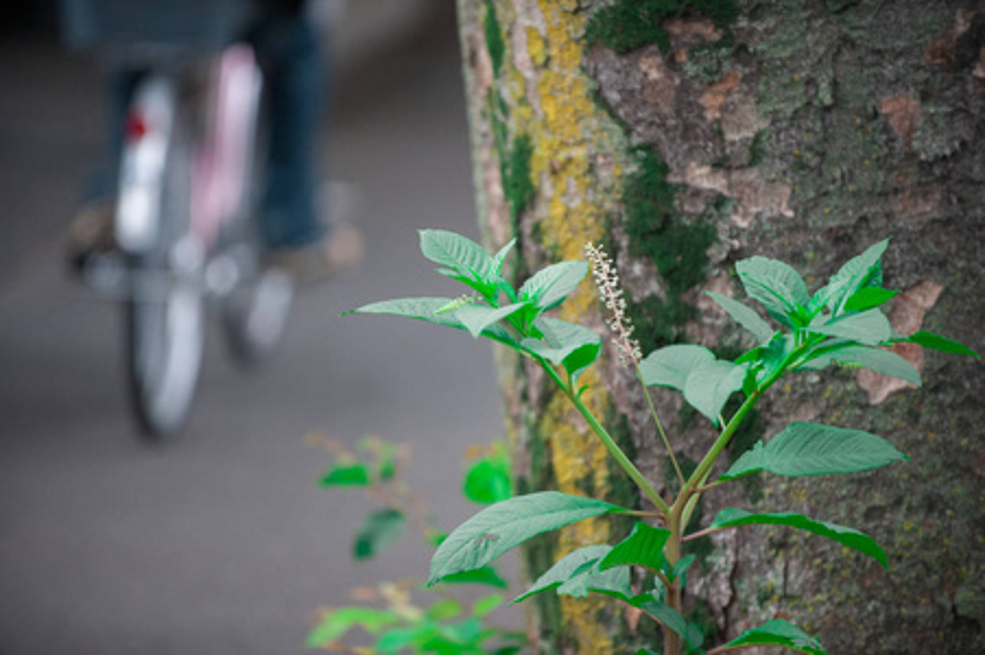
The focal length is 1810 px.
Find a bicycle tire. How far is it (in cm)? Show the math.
Location: (169, 304)
Opposite edges: (156, 439), (177, 108)
Size in the image = √((177 - 156)² + (439 - 108)²) = 332 px
Physical size ≈ 59.6 cm
Depth = focal length · physical size / size in the image = 1810 · 59.6 / 332 = 324.9 cm
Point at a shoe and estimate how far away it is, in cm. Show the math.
Location: (322, 256)
Opposite edges: (280, 269), (361, 243)
Size in the image = √((361 - 280)² + (269 - 243)²) = 85 px
Physical size ≈ 17.8 cm
Depth = focal length · physical size / size in the image = 1810 · 17.8 / 85 = 379.0 cm
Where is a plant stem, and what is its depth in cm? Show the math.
Location: (610, 444)
Opposite edges: (542, 363), (667, 511)
Size in the image = √((667 - 542)² + (511 - 363)²) = 194 px
Physical size ≈ 11.9 cm
Depth = focal length · physical size / size in the image = 1810 · 11.9 / 194 = 111.0 cm
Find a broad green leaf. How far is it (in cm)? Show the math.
Location: (509, 529)
Opposite edges: (431, 560), (621, 507)
Size in the image = √((621 - 431)² + (560 - 507)²) = 197 px
Physical size ≈ 11.7 cm
Depth = focal length · physical size / size in the image = 1810 · 11.7 / 197 = 107.5 cm
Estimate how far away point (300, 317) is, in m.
4.400
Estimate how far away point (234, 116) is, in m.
3.505
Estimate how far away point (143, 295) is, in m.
3.106
